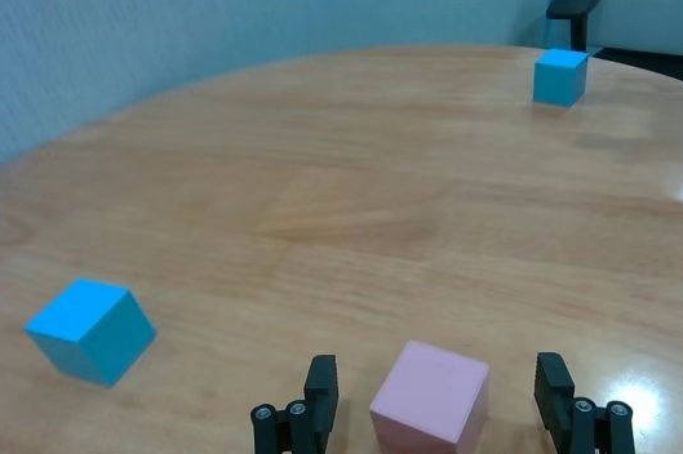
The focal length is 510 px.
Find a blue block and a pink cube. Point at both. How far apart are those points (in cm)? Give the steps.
Blue block: at (93, 332), depth ≈ 20.1 cm
Pink cube: at (429, 406), depth ≈ 15.6 cm
Gap across the image ≈ 13.3 cm
Depth gap = 20.1 − 15.6 = 4.5 cm
Distance = √(gap across the image² + depth gap²) = √(13.3² + 4.5²) = 14.0 cm
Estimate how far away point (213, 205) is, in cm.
31.4
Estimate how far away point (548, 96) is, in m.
0.374
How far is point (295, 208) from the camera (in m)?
0.304
